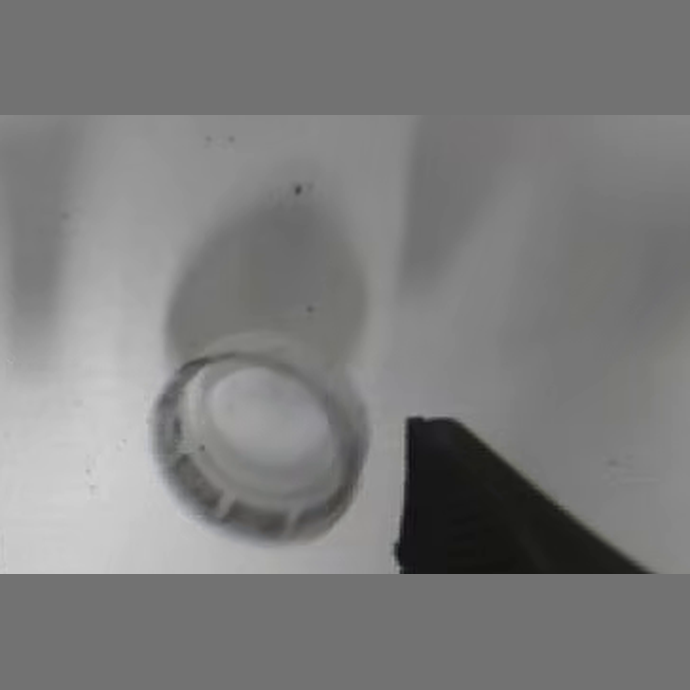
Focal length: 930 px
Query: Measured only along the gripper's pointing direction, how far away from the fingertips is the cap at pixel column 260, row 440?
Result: The along-axis distance from the fingertips to the cap at pixel column 260, row 440 works out to 21 millimetres.
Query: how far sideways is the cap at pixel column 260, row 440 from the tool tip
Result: Relative to the jaws, the side-to-side position of the cap at pixel column 260, row 440 is 10 millimetres to the right.
